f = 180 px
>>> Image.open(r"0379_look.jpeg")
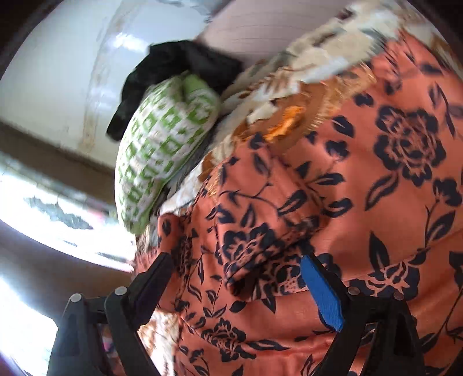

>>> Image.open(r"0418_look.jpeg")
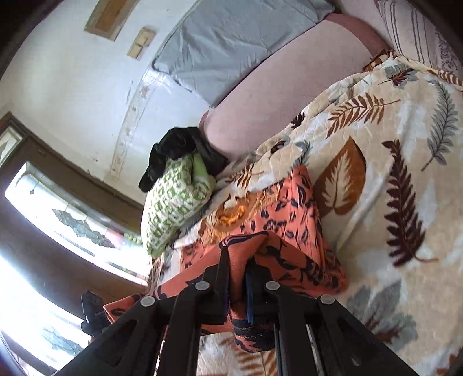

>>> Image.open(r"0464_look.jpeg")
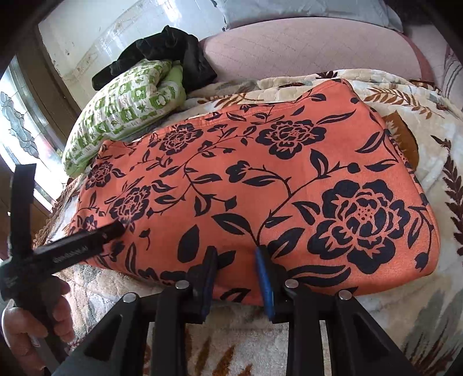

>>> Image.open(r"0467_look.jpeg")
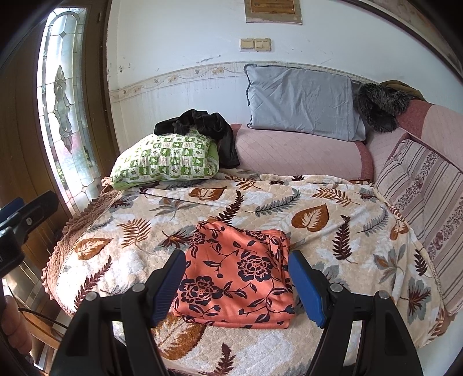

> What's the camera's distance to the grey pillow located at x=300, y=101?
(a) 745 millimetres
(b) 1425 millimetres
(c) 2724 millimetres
a
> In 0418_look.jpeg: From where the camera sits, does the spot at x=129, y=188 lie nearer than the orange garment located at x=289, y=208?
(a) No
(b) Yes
a
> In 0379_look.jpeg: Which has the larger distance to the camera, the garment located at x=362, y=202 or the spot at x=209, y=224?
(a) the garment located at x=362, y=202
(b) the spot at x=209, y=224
b
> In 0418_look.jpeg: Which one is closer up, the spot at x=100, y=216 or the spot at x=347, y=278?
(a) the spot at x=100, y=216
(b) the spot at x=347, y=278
b
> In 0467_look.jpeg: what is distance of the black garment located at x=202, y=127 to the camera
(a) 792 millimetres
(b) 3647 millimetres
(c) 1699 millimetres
a
